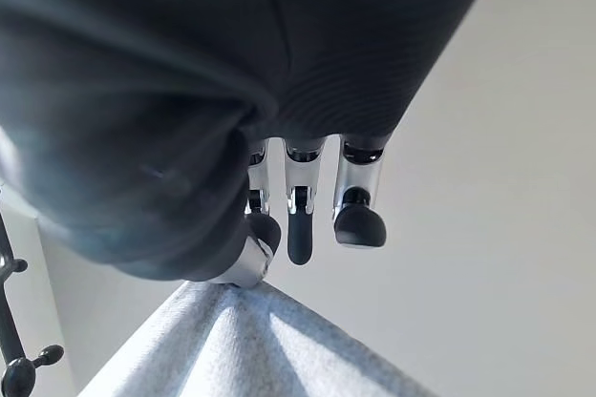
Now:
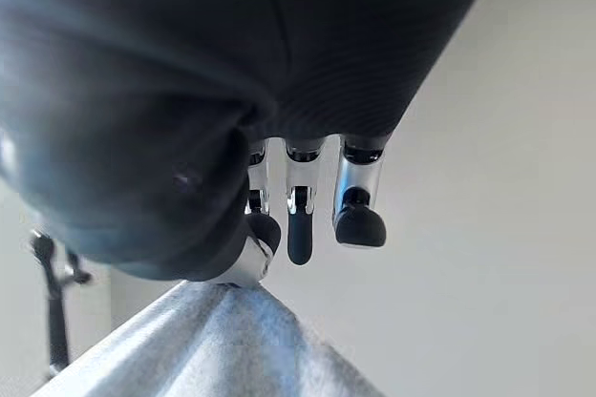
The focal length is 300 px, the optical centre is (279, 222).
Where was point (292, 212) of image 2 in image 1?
on the gripper
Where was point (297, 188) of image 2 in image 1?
on the gripper
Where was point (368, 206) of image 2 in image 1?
on the gripper
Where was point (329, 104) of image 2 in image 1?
on the gripper
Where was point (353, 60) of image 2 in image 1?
on the gripper
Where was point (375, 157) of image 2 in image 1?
on the gripper
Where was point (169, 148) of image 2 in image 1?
on the gripper
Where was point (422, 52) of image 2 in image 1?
on the gripper
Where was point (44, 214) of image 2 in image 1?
on the gripper
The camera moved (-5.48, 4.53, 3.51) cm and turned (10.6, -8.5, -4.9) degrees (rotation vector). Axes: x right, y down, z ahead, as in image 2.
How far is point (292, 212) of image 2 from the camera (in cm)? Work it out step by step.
In image 1: it moves with the camera, so can't triangulate
Depth ≈ 16.5 cm
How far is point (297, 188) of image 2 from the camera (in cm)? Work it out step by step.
In image 1: it moves with the camera, so can't triangulate
Depth ≈ 15.4 cm
